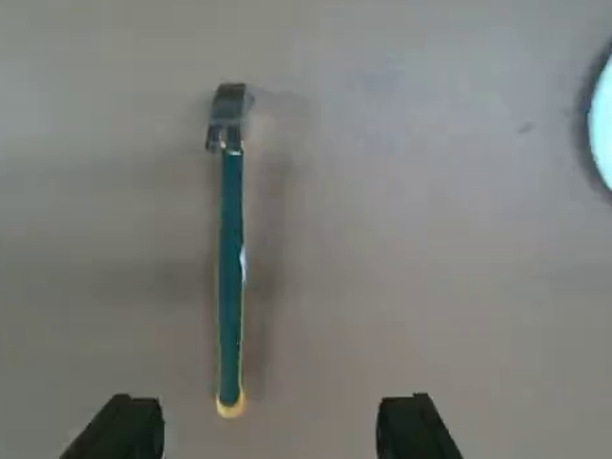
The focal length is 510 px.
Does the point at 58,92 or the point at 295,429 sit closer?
the point at 58,92

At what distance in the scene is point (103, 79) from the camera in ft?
1.376

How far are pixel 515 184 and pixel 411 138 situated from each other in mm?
99

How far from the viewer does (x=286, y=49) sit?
41.7cm

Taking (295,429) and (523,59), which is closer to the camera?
(523,59)

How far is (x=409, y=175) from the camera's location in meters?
0.434

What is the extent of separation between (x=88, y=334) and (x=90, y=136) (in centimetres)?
17.6

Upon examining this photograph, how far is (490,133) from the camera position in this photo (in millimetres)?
430

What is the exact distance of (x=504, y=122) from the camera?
0.429 m

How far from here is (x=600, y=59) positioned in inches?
16.59

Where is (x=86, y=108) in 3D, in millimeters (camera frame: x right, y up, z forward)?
(-182, 100, 423)

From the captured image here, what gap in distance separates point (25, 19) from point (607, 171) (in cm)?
49.2

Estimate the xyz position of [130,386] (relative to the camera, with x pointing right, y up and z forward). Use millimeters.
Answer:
(-161, -144, 461)

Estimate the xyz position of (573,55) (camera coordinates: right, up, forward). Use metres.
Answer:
(0.220, 0.143, 0.421)

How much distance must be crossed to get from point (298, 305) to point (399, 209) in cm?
12.2

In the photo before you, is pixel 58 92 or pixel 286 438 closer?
pixel 58 92

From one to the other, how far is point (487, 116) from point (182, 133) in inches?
10.06

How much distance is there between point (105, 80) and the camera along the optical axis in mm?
419

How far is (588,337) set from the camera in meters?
0.459

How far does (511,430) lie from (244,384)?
0.255m

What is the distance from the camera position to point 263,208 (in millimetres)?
437
